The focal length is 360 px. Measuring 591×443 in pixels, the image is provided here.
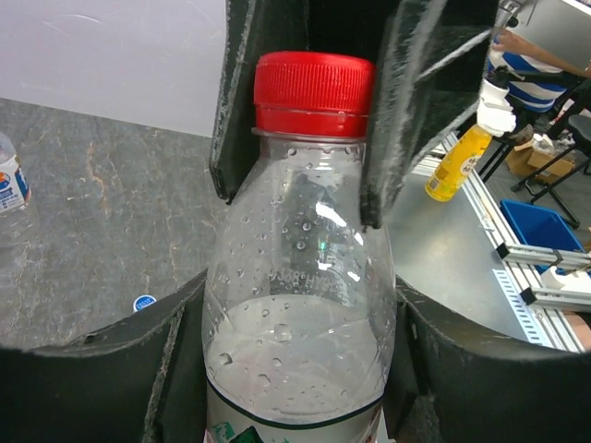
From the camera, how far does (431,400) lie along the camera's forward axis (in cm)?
7.4

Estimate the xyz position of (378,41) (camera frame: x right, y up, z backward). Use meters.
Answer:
(0.029, 0.067, -0.134)

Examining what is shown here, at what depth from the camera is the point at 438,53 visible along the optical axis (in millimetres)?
103

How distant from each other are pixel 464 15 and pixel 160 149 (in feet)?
2.225

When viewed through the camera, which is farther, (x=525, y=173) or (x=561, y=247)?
(x=525, y=173)

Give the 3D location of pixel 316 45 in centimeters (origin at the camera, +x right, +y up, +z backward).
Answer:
(0.6, 7.0, -14.1)

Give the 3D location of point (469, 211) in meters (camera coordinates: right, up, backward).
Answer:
(0.402, 0.026, -0.858)

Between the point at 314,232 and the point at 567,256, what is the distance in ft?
3.084

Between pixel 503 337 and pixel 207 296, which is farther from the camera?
pixel 207 296

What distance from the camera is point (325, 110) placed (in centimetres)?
8.3

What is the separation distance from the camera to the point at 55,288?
46.8 cm

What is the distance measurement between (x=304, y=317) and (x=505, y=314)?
2.310 feet

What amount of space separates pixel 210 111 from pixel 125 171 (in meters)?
0.232

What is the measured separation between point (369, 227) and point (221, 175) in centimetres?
4.1

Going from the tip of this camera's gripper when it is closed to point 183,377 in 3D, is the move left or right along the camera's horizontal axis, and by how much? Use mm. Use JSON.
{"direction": "left", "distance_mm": 27}

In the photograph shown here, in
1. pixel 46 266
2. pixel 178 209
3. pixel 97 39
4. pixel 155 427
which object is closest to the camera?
pixel 155 427

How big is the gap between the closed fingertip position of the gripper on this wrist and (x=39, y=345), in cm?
42.6

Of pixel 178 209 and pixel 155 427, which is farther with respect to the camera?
pixel 178 209

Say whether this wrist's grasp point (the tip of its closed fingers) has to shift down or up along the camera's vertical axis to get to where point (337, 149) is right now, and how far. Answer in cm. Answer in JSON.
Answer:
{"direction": "up", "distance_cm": 3.7}

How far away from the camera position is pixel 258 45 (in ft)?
0.319

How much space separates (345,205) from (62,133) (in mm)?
741

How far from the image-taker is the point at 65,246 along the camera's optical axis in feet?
1.676

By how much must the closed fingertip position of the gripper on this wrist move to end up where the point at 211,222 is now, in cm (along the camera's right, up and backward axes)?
(-15.0, 1.8, -46.7)

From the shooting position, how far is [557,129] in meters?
2.787

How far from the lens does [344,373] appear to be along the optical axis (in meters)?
0.089

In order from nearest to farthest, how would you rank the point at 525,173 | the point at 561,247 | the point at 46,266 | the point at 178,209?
the point at 46,266, the point at 178,209, the point at 561,247, the point at 525,173

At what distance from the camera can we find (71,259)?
0.501m
